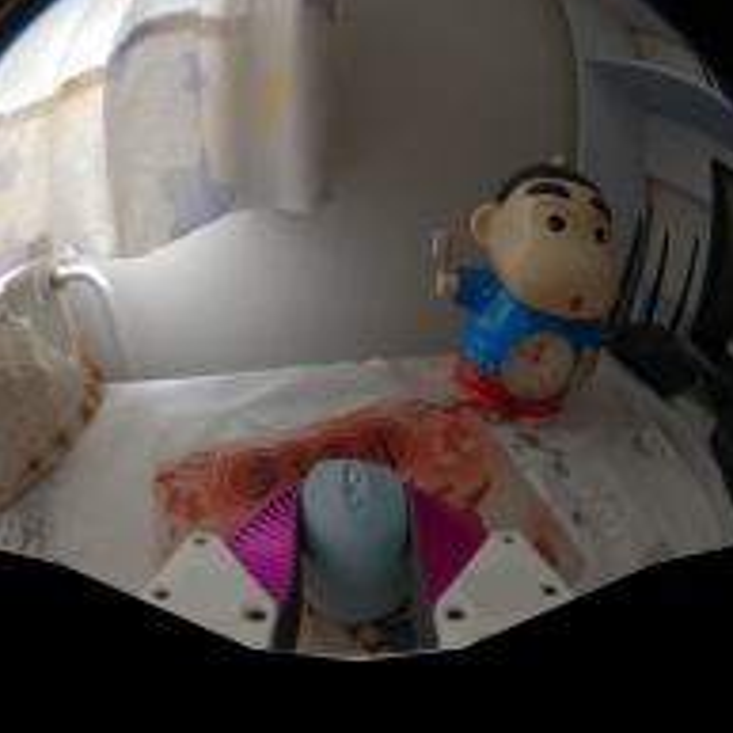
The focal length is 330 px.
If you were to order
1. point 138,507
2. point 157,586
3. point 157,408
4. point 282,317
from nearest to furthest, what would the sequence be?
point 157,586, point 138,507, point 157,408, point 282,317

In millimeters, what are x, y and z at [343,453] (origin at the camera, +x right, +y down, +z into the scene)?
(-16, 64, 237)

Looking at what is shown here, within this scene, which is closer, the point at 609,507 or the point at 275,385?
the point at 609,507

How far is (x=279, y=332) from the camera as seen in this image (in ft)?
1.804

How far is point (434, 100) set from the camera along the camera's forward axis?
1.202ft

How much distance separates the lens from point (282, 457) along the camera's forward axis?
231 mm

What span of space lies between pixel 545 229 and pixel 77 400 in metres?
0.410

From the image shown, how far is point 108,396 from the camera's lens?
25.7 cm

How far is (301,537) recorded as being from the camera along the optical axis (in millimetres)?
117

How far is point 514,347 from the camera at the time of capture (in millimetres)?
235

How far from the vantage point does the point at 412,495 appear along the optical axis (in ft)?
0.448

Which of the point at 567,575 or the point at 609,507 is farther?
the point at 609,507

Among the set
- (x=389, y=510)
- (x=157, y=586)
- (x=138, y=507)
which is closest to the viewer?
(x=157, y=586)

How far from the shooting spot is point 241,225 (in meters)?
0.433

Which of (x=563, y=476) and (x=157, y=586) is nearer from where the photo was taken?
(x=157, y=586)

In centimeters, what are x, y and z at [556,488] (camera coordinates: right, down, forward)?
(14.8, 9.5, 21.5)

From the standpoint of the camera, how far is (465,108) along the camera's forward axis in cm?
37.7

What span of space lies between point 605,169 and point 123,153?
76.8 centimetres

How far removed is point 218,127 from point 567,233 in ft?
1.329

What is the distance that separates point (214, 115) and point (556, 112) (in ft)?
1.849

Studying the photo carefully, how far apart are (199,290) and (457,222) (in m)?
0.432

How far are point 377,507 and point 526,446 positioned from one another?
7.19 inches

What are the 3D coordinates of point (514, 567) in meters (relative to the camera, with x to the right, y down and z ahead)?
(0.045, 0.061, 0.079)
